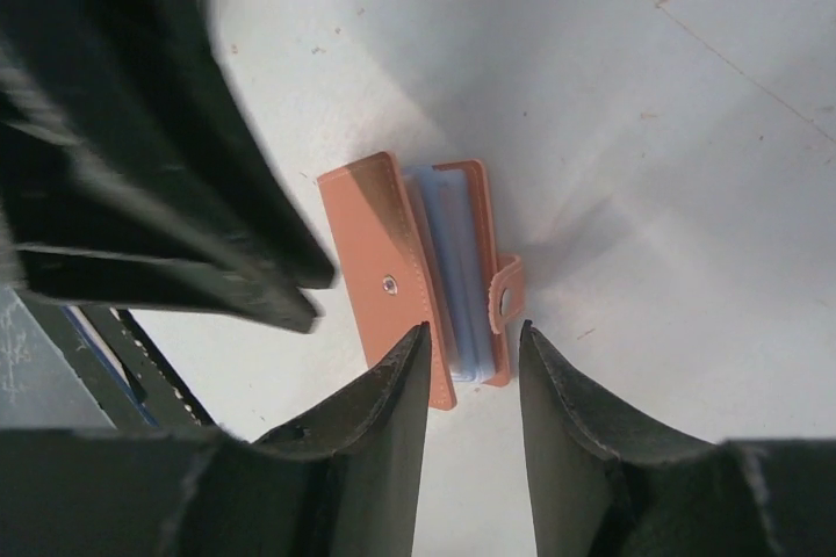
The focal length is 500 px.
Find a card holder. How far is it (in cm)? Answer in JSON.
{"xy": [383, 231], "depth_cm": 20.1}
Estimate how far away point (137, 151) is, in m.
0.113
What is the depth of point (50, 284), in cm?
14.0
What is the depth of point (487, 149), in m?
0.209
